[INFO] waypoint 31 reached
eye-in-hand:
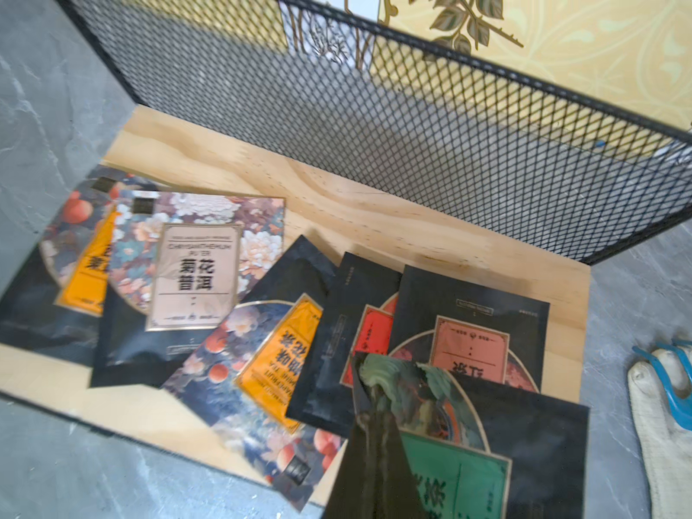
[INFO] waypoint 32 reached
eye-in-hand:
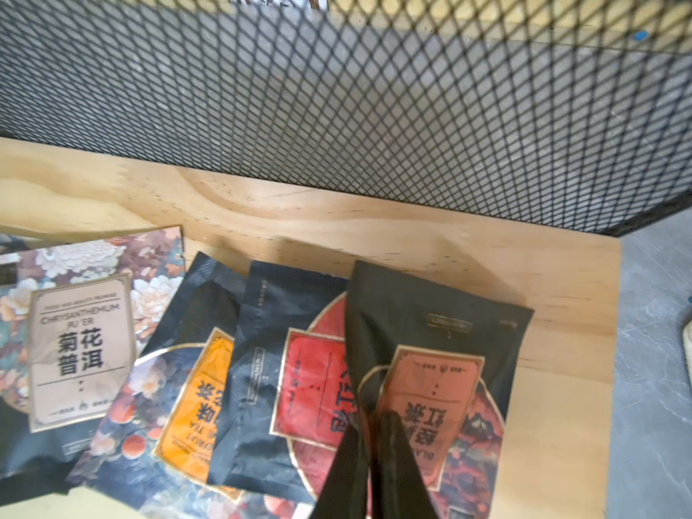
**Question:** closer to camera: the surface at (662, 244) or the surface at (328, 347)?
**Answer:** The surface at (328, 347)

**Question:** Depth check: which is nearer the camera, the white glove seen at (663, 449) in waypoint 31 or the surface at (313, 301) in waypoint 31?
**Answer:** The surface at (313, 301) in waypoint 31

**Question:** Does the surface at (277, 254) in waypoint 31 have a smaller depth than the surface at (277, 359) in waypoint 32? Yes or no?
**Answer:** No

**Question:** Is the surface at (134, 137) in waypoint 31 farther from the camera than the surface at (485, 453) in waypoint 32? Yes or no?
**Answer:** Yes

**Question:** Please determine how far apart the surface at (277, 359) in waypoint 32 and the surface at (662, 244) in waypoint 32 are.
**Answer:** ~369 mm

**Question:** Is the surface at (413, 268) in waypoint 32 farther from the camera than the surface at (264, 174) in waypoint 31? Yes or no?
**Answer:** No

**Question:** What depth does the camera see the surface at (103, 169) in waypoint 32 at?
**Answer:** ~140 mm

